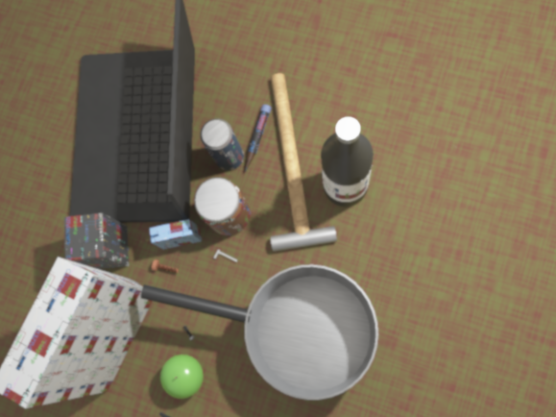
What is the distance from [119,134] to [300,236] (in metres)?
0.392

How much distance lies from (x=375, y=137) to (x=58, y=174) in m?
0.593

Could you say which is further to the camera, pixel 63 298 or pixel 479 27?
pixel 479 27

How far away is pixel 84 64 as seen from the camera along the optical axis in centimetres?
119.0

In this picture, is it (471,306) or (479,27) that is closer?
(471,306)

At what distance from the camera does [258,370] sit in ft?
3.079

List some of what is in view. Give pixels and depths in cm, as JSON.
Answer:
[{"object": "bottle", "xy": [347, 163], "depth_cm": 88.5}, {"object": "hammer", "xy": [294, 180], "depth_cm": 108.8}, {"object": "box", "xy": [72, 336], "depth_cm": 82.7}, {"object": "pot", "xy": [300, 329], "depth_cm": 105.5}]

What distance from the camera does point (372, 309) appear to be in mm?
942

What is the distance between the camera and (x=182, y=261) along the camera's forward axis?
110.2 centimetres

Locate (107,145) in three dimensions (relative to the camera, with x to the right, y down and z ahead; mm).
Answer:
(-319, -118, 1150)

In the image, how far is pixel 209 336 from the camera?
3.511 feet

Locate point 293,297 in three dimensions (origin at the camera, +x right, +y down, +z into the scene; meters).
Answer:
(0.026, 0.152, 1.067)

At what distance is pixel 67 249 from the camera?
3.274 ft

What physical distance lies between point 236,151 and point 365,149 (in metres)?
0.259

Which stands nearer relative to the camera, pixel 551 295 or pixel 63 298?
pixel 63 298

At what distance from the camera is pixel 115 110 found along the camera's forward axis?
1.163m

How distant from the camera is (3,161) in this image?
1177 millimetres
